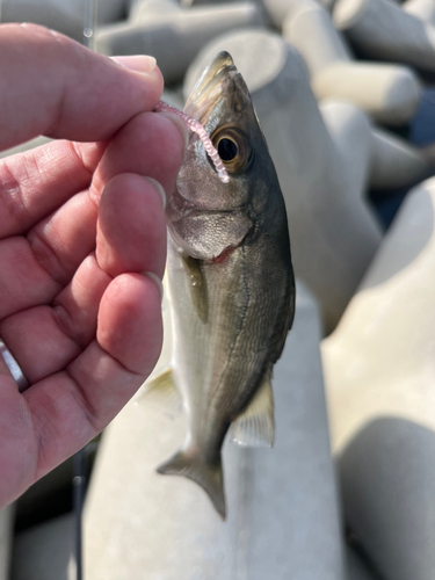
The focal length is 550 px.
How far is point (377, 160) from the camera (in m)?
2.41
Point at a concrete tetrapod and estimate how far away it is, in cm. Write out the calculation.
Location: (307, 167)
Endpoints: (252, 30), (354, 290)
Size in the image = √((354 − 252)² + (290 − 30)²) = 279 px
Actual size ≈ 90.0 cm
Depth = focal length × actual size ÷ size in the image = 550 × 90.0 ÷ 279 = 177.4 cm
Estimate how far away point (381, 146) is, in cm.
240.7
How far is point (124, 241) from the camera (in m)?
0.82
